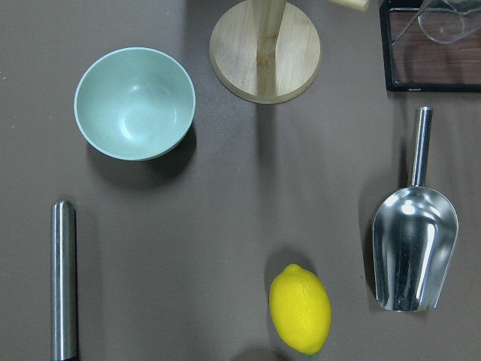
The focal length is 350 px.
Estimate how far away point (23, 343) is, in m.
0.388
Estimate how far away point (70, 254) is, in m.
0.394
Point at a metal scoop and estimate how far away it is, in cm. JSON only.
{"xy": [415, 227], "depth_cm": 40.1}
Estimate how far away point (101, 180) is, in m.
0.427
